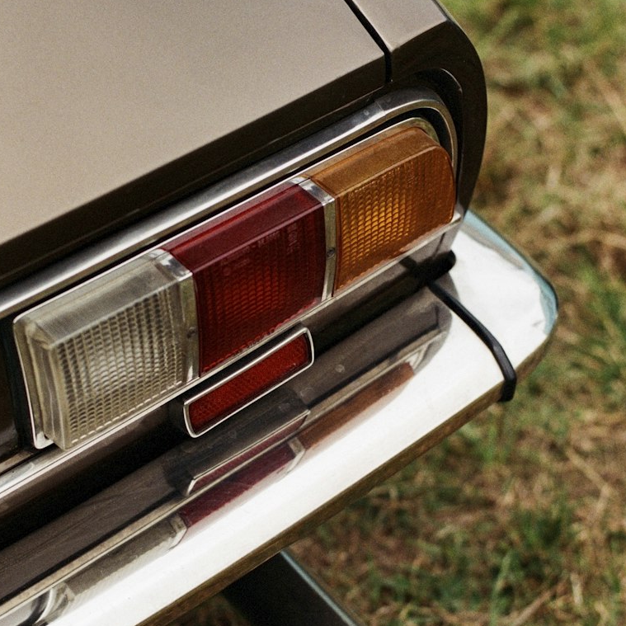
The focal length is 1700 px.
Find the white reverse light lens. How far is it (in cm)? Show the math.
Position in the image: (107, 349)
Edge pixels: (33, 416), (190, 274)
Apparent span = √((190 − 33)² + (416 − 274)²) = 212 px
True span ≈ 13.0 cm
Distance = focal length × true span ÷ apparent span = 1700 × 13.0 ÷ 212 = 104.2 cm
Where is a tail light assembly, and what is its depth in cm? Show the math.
Position in the image: (229, 291)
Edge pixels: (31, 411), (449, 161)
Apparent span = √((449 − 31)² + (411 − 161)²) = 487 px
True span ≈ 31.1 cm
Distance = focal length × true span ÷ apparent span = 1700 × 31.1 ÷ 487 = 108.6 cm
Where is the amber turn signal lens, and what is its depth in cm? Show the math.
Position in the image: (386, 198)
Edge pixels: (334, 290), (428, 136)
Apparent span = √((428 − 334)² + (290 − 136)²) = 180 px
True span ≈ 12.0 cm
Distance = focal length × true span ÷ apparent span = 1700 × 12.0 ÷ 180 = 113.3 cm
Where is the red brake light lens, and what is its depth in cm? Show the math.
Position in the image: (256, 269)
Edge pixels: (200, 371), (310, 195)
Apparent span = √((310 − 200)² + (371 − 195)²) = 208 px
True span ≈ 13.3 cm
Distance = focal length × true span ÷ apparent span = 1700 × 13.3 ÷ 208 = 108.7 cm
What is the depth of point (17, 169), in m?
1.020
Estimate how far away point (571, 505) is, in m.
1.587
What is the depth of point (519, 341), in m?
1.245
